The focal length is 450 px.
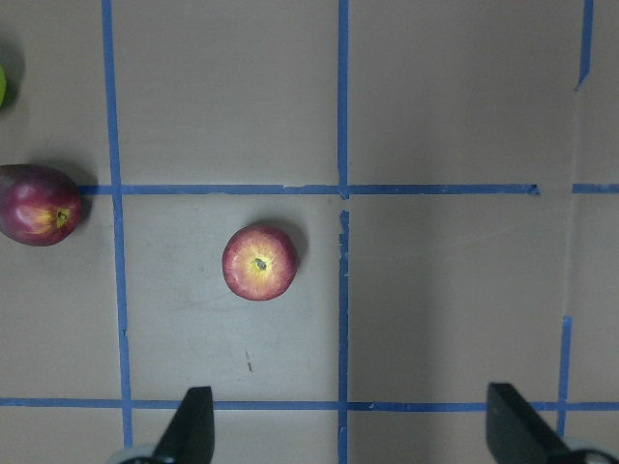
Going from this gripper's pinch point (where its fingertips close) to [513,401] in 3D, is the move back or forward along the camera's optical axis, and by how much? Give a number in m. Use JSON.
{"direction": "back", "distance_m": 0.030}

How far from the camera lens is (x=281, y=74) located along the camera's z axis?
0.399m

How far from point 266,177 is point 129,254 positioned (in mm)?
152

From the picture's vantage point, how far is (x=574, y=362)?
0.441m

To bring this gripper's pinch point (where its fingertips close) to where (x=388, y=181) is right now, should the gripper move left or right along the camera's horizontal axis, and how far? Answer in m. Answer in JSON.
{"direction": "right", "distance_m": 0.057}

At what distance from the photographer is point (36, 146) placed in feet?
1.351

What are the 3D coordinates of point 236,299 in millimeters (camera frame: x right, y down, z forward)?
(-75, 66, 434)

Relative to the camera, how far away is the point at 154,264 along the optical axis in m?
0.429

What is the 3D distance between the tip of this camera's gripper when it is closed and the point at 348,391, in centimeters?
30.7

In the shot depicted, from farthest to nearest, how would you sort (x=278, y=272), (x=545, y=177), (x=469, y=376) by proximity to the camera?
1. (x=469, y=376)
2. (x=545, y=177)
3. (x=278, y=272)

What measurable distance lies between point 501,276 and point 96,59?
1.388 ft

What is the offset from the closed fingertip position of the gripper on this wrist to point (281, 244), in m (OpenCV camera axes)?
(-0.039, -0.048, 0.223)

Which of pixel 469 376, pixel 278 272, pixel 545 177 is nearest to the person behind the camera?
pixel 278 272

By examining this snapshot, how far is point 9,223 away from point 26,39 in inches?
6.63

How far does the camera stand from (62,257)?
1.406ft

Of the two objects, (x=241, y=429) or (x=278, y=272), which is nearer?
(x=278, y=272)

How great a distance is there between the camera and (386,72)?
1.303 feet

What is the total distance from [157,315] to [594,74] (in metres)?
0.461

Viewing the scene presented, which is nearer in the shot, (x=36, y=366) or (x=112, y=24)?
(x=112, y=24)

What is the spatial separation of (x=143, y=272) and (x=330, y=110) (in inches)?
9.19

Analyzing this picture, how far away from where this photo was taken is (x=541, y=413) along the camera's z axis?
0.451 metres

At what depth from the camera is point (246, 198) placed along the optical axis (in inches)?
16.44

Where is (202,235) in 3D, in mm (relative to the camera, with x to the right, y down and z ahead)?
(-105, 4, 424)

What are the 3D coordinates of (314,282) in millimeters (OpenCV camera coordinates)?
(1, 50, 430)

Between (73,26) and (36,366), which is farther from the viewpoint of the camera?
(36,366)

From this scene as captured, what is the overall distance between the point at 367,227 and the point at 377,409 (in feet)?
0.612

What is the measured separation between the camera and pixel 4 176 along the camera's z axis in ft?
1.214
